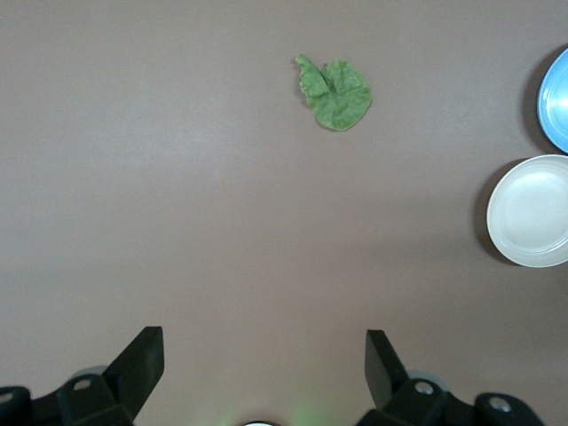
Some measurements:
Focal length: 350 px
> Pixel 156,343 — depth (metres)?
0.145
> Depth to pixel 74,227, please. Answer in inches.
25.7
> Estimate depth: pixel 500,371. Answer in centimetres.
67.0
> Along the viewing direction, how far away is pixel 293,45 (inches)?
23.1
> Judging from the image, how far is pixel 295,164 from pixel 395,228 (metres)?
0.218
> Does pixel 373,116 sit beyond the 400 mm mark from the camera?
yes
